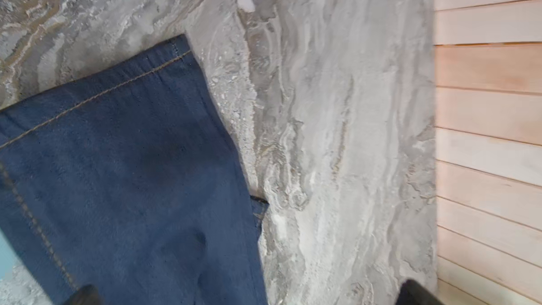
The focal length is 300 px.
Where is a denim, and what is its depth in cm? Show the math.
Location: (162, 229)
Edges: (48, 294), (249, 196)
Size in the image = sqrt((249 - 48)^2 + (294 - 196)^2) = 224 px
True size ≈ 17.3 cm
Depth = focal length * true size / size in the image = 300 * 17.3 / 224 = 23.2 cm
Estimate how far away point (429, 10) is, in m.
0.433
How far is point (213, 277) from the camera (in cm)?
29.0
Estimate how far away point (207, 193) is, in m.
0.269
